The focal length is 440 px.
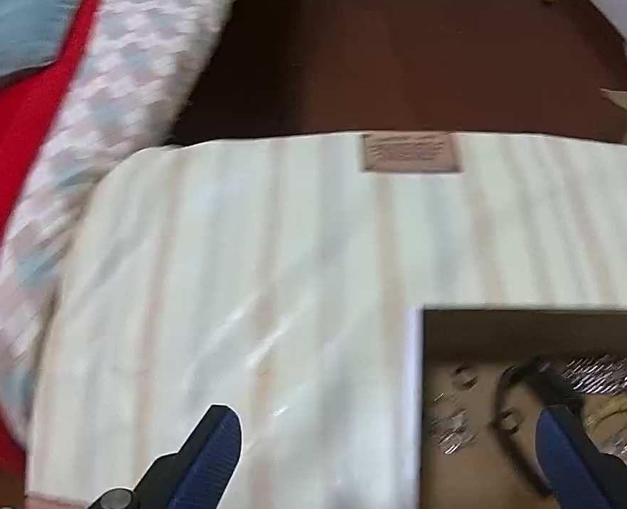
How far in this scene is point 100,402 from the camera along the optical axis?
0.844ft

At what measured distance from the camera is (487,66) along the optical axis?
1081 millimetres

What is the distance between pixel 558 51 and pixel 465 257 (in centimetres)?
123.5

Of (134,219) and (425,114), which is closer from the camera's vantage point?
(134,219)

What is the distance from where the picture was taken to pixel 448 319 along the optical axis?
0.646ft

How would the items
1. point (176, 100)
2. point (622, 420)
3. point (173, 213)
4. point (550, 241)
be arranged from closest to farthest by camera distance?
point (622, 420), point (550, 241), point (173, 213), point (176, 100)

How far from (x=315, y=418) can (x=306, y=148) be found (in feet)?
0.675

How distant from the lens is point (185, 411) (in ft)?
0.812

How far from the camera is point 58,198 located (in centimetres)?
33.0

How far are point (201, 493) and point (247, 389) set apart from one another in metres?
0.169

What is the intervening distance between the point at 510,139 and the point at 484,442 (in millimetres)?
238

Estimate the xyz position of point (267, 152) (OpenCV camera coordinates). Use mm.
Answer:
(-38, -81, 344)

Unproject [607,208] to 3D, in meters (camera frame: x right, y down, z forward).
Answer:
(0.221, -0.040, 0.279)

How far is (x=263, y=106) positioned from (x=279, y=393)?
957 mm

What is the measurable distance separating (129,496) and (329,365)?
0.610 ft

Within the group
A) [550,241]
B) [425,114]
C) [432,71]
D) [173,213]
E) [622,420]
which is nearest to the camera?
[622,420]

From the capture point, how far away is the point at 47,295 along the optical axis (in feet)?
0.980

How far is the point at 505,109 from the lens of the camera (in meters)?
0.984

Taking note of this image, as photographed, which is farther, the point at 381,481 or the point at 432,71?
the point at 432,71

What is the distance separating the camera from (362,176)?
31.9 centimetres

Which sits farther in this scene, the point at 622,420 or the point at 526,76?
the point at 526,76

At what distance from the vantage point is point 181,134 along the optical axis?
1.066 m

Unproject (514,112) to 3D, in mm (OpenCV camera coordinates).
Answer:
(488, -367, 975)
